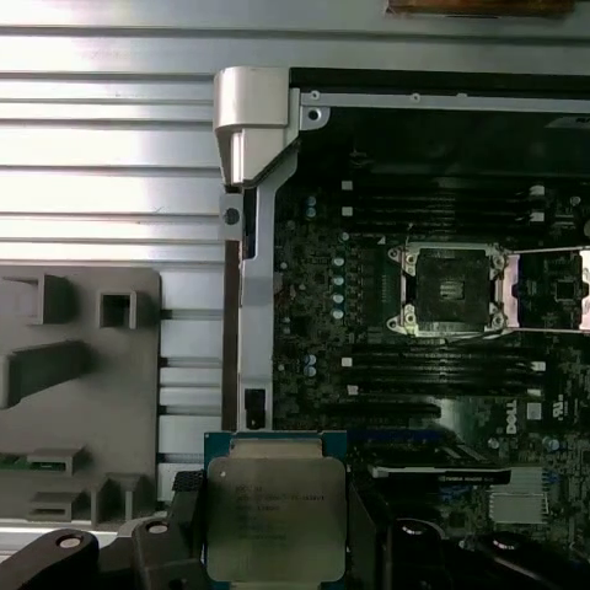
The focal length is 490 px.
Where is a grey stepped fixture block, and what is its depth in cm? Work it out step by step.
Pixel: (69, 355)
Opposite edges: (15, 518), (21, 266)
Span in the image = sqrt((21 - 15)**2 + (518 - 266)**2) = 252 px
Physical span ~ 20.7 cm
Distance from the camera = focal length * physical span / span in the image = 490 * 20.7 / 252 = 40.2 cm
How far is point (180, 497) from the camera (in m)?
0.13
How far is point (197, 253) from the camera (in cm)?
40.9
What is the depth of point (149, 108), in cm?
41.2
